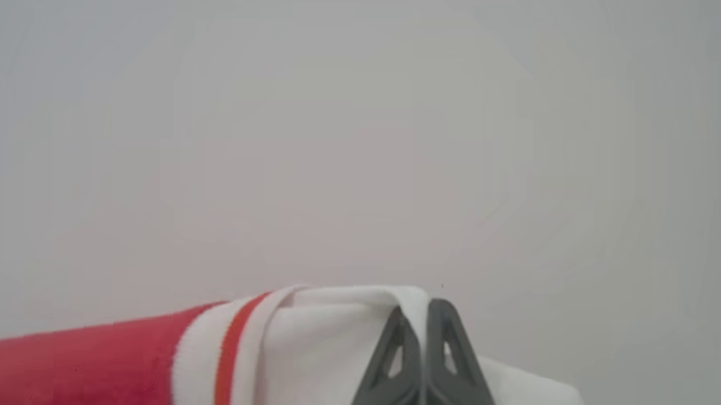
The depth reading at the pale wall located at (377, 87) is 10 inches.
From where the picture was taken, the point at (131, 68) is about 11 inches away.
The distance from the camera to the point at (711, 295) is 12 inches.
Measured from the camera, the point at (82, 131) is 12 inches away.
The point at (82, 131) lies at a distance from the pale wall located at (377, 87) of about 7 inches.
